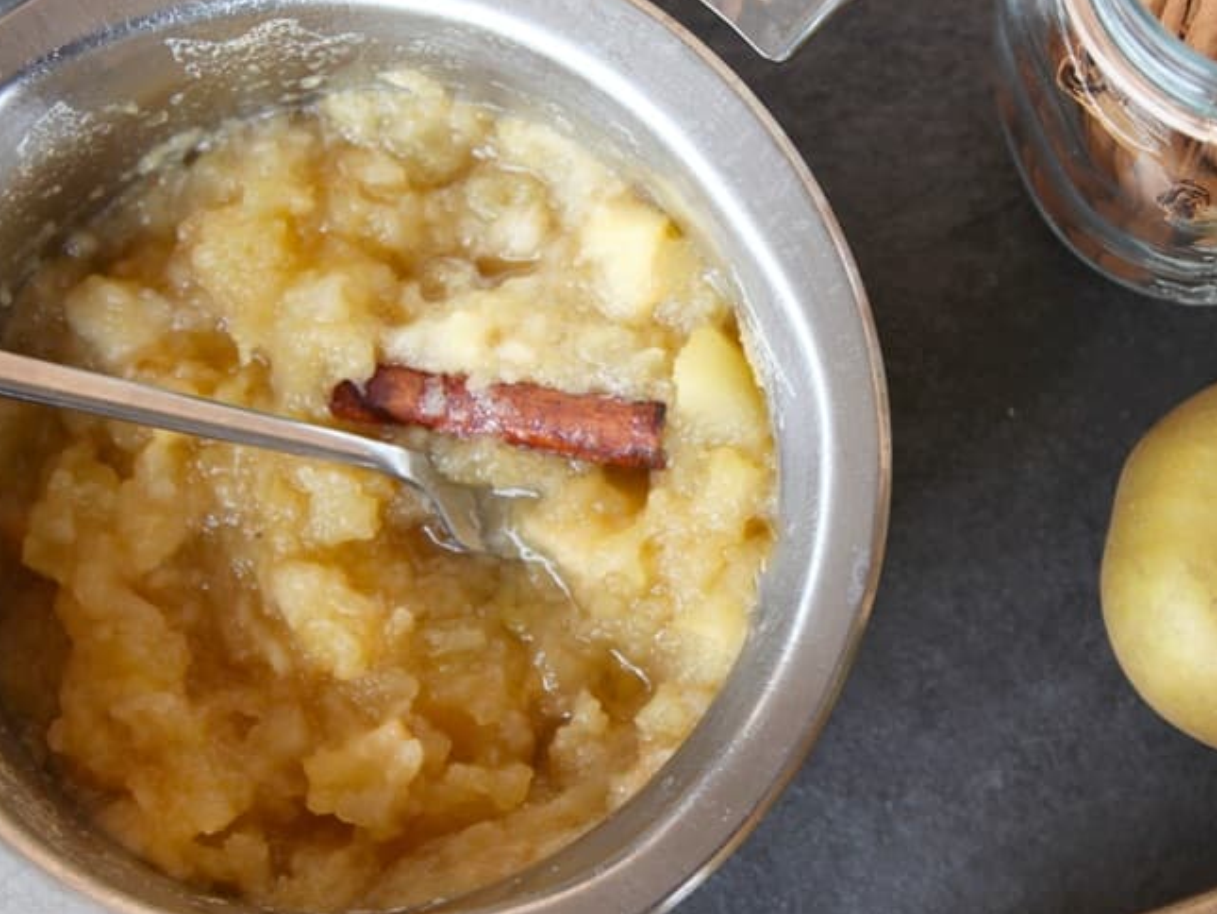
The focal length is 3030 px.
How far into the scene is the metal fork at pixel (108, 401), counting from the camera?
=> 49.2 cm
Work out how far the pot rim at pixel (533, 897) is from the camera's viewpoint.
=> 47.7 cm
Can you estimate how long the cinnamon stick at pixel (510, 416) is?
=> 5.7 cm
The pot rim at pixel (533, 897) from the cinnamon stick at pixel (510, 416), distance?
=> 8.8 cm
